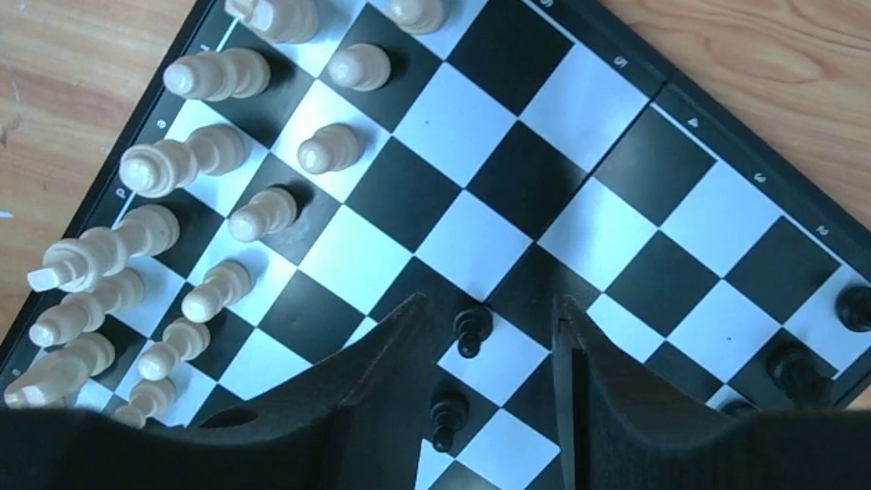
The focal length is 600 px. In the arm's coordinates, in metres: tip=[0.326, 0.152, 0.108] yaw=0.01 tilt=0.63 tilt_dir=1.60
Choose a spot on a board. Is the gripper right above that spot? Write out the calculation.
Board: pixel (558, 176)
Spot straight below the gripper: (502, 235)
Offset right in the picture ≈ 0.019 m
Offset up in the picture ≈ 0.022 m
Picture right, in the arm's axes = (cos(yaw), sin(yaw)) = (cos(0.01), sin(0.01)) = (1.000, 0.010)
Picture up, in the arm's axes = (-sin(yaw), cos(yaw)) = (-0.010, 1.000)
Move = offset right × picture right + offset up × picture up = 0.019 × (1.000, 0.010) + 0.022 × (-0.010, 1.000) = (0.019, 0.022) m
New position = tip + move = (0.326, 0.152) + (0.019, 0.022) = (0.345, 0.174) m
Distance to move = √(0.019² + 0.022²) = 0.029 m
Lined up (within 0.02 m)? 0.029 ≥ 0.02, so no
